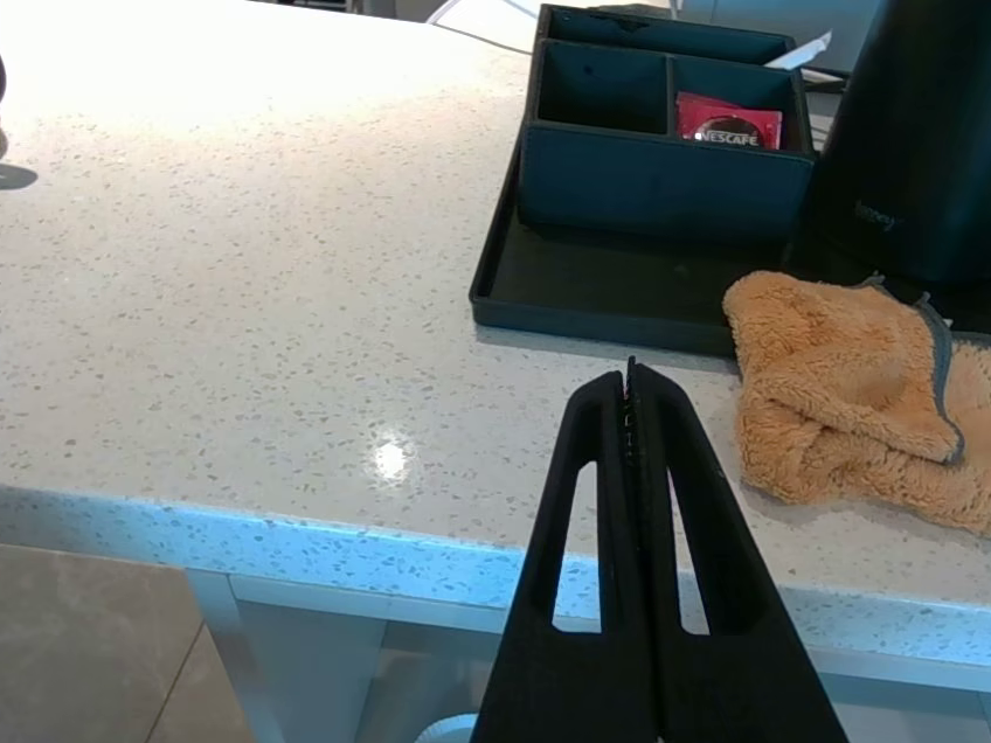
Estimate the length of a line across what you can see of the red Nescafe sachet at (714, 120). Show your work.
Physical span ≈ 6.1 cm
Endpoints: (678, 114), (780, 131)
Span in the image = √((780 - 678)² + (131 - 114)²) = 103 px
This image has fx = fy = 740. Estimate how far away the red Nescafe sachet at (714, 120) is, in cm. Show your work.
Depth = focal length · physical span / span in the image = 740 · 6.1 / 103 = 43.8 cm
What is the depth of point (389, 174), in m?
0.457
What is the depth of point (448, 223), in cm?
41.9
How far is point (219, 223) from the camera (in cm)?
40.1
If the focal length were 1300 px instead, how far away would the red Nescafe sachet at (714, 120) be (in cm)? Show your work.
Depth = focal length · physical span / span in the image = 1300 · 6.1 / 103 = 77.0 cm
